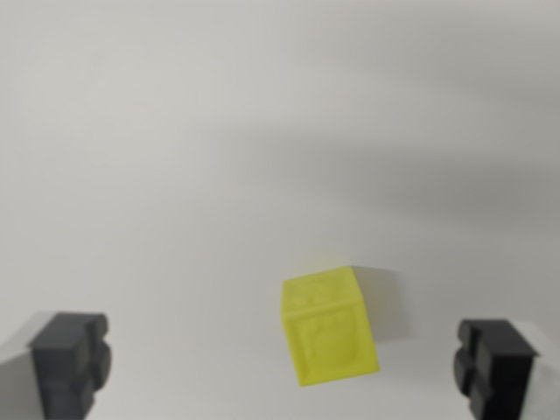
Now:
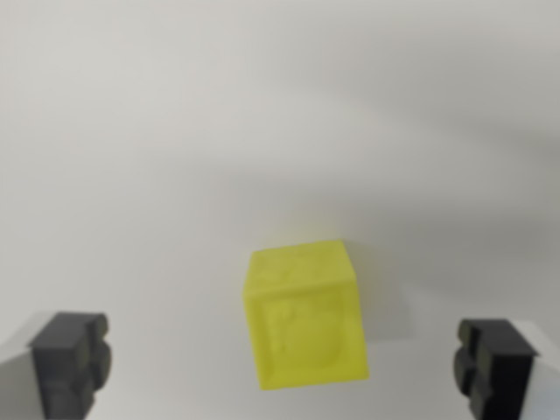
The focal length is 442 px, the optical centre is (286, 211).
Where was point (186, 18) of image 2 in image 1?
[222, 116]
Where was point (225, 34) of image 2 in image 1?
[251, 124]
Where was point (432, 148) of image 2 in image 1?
[414, 192]
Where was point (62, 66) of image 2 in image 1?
[133, 157]
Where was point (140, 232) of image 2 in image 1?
[197, 273]
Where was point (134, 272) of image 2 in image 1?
[194, 304]
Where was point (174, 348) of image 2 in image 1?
[228, 360]
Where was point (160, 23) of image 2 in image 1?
[203, 120]
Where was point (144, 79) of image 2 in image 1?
[194, 161]
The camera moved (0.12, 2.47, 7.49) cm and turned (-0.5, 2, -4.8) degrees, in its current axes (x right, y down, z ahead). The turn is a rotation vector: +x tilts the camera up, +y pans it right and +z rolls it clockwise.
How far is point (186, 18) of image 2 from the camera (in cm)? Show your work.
In image 1: (222, 116)
Lens distortion: small
Without the rotation = (222, 116) rotated by (0.5, -2, 4.8) degrees = (214, 106)
Parallax in y = 106 - 18 = 88 px
Pixels from centre = 106 - 211 = -105 px
Depth = (focal length * move down - pixels from centre * move ahead) / parallax = (442 * 2.47 - (-105) * 7.49) / 88 = (1091.74 - (-786.45)) / 88 = 1878.19 / 88 = 21.3 cm
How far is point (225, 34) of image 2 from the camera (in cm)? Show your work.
In image 1: (251, 124)
Lens distortion: small
Without the rotation = (251, 124) rotated by (0.5, -2, 4.8) degrees = (243, 116)
Parallax in y = 116 - 34 = 82 px
Pixels from centre = 116 - 211 = -95 px
Depth = (focal length * move down - pixels from centre * move ahead) / parallax = (442 * 2.47 - (-95) * 7.49) / 82 = (1091.74 - (-711.55)) / 82 = 1803.29 / 82 = 22.0 cm
